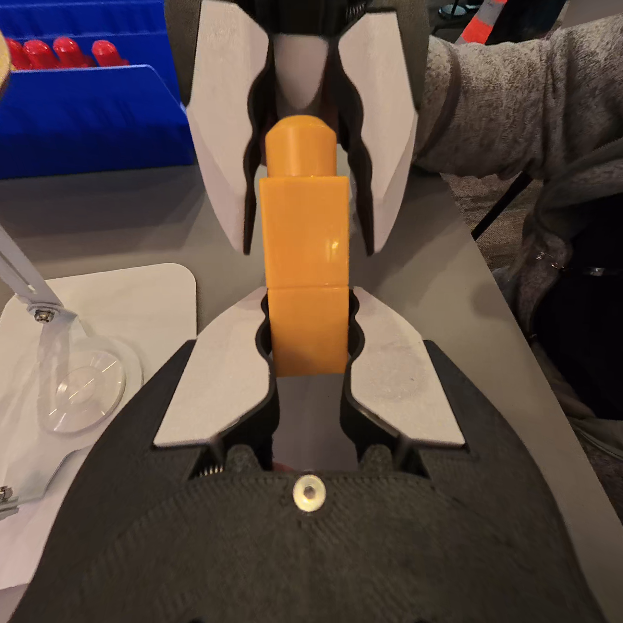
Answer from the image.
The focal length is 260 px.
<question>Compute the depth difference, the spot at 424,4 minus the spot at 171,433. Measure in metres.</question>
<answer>The spot at 424,4 is 0.042 m farther back.</answer>
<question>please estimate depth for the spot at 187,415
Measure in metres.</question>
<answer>Roughly 0.067 m.</answer>
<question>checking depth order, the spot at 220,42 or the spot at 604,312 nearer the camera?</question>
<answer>Pretty sure it's the spot at 220,42.</answer>
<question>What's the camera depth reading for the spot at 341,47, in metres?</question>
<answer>I'd estimate 0.101 m.</answer>
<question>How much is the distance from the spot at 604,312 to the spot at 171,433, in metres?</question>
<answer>Straight line: 0.355 m.</answer>
